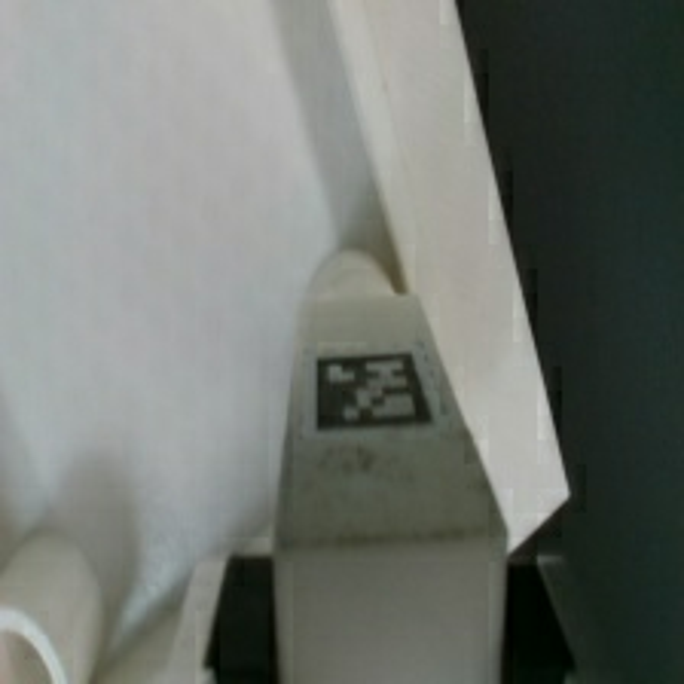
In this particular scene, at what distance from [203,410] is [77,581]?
0.049m

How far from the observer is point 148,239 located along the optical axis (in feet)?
0.484

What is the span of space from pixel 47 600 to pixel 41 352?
42 millimetres

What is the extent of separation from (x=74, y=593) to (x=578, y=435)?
167mm

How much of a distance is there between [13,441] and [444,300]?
136mm

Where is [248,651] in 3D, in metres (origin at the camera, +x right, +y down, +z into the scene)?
(-0.014, 0.025, 0.069)

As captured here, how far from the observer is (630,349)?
0.163m

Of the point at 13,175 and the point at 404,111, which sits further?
the point at 13,175

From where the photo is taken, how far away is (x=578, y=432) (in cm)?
16.6

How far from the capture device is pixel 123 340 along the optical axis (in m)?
0.151

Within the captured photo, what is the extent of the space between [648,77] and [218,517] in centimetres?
15.9

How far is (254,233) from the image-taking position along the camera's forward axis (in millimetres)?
149

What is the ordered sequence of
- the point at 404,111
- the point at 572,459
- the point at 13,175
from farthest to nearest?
1. the point at 572,459
2. the point at 13,175
3. the point at 404,111

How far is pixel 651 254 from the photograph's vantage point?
159 millimetres

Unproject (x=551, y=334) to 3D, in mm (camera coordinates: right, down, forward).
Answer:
(68, 0, 161)

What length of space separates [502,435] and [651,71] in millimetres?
83

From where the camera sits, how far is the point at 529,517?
0.139 meters

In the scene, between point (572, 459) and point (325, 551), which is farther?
point (572, 459)

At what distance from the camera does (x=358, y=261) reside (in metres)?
0.144

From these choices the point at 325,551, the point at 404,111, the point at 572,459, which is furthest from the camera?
the point at 572,459

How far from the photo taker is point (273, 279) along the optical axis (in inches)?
5.94

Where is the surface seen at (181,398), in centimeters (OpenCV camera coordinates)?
(-5.3, 1.1, 15.5)

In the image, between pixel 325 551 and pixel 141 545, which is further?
pixel 141 545
